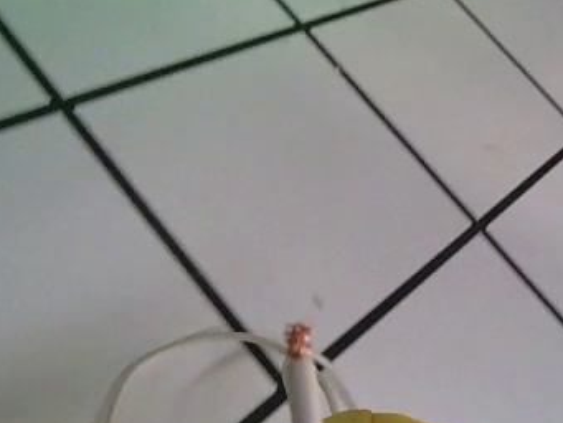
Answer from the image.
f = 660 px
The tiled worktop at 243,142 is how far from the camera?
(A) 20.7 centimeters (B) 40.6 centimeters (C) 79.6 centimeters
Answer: (A) 20.7 centimeters
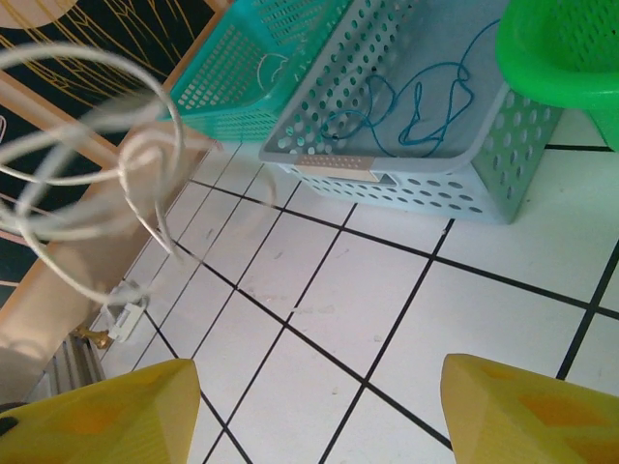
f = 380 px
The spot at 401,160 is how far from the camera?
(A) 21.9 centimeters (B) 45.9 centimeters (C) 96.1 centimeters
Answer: (A) 21.9 centimeters
